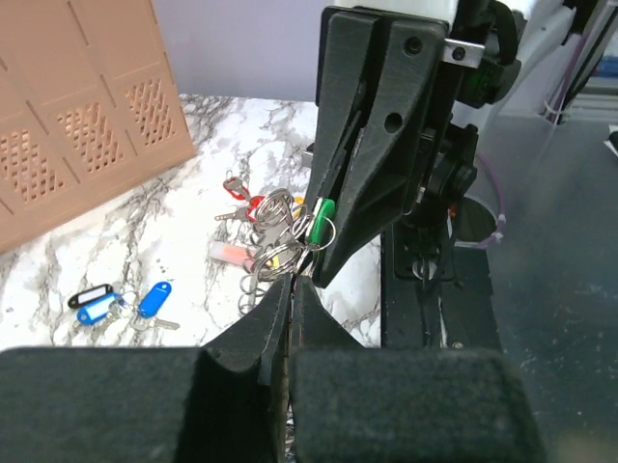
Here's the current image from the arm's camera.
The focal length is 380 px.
Checking point (296, 52) against point (477, 241), the one with less depth is point (477, 241).
A string stretched from point (296, 52) to point (520, 167) would measure 16 inches.
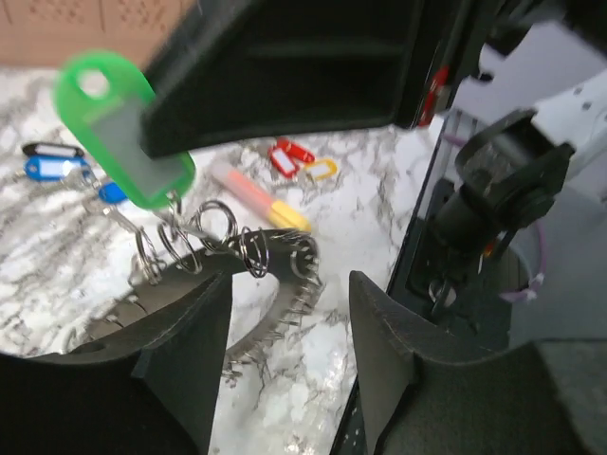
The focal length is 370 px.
Checking point (226, 141) against point (109, 339), the one with less depth is point (109, 339).
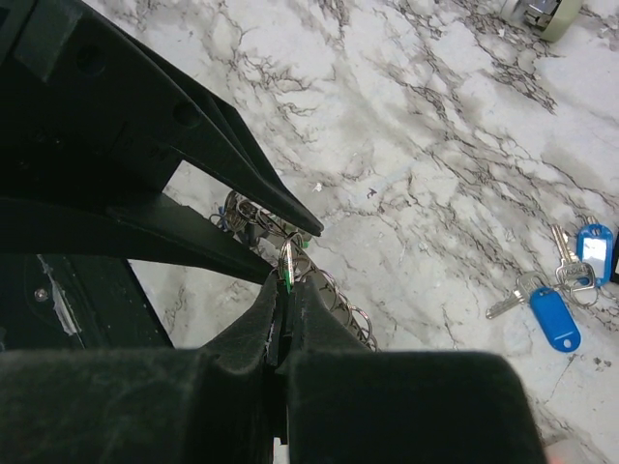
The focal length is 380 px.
Checking point (555, 372) against point (368, 47), the one with less depth is point (555, 372).
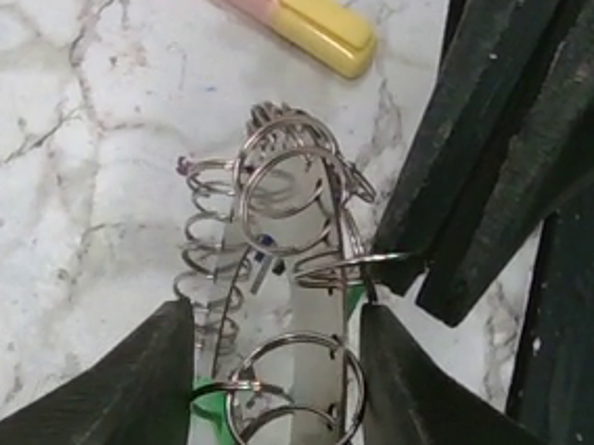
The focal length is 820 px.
Checking point (486, 3) against point (325, 65), the one with less depth is point (486, 3).
